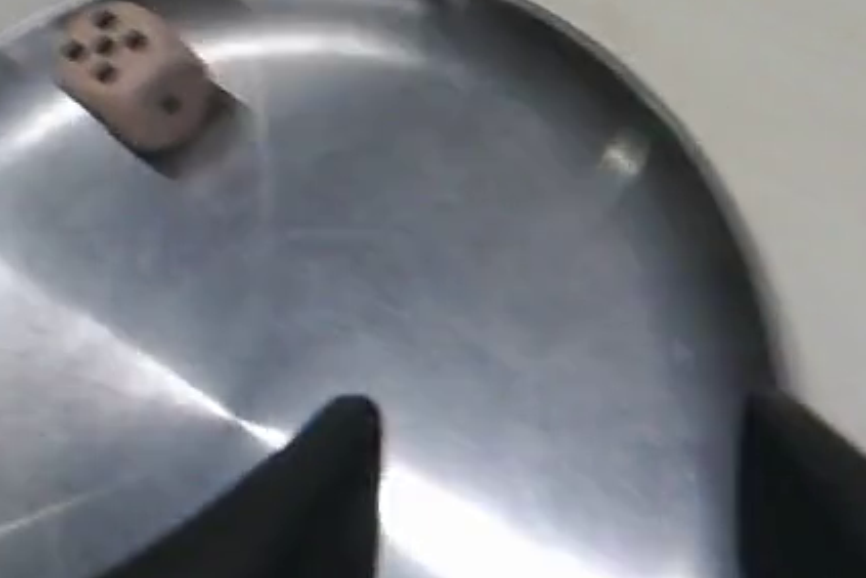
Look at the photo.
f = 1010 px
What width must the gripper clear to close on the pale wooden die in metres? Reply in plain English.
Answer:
Around 0.029 m, I'd say.
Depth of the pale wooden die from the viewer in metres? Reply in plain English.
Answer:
It's 0.256 m away.
